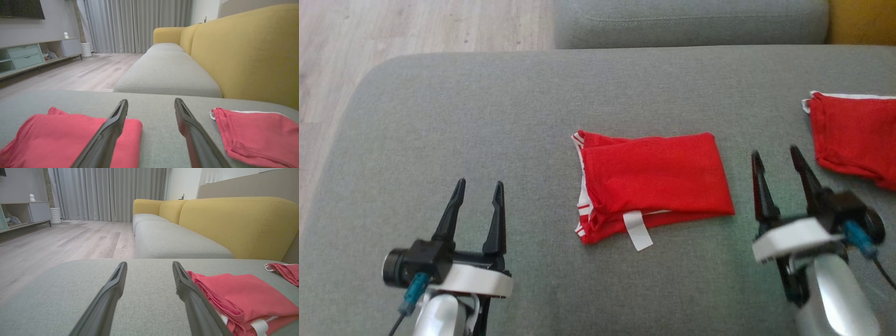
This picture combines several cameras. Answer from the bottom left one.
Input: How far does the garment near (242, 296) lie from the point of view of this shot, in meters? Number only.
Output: 0.206
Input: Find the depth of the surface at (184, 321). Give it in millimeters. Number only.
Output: 198
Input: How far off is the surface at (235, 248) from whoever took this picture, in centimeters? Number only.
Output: 72.8
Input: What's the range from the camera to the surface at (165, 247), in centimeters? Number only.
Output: 63.9
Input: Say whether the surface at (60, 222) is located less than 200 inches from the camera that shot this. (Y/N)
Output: Y
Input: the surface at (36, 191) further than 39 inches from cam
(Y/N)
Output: Y
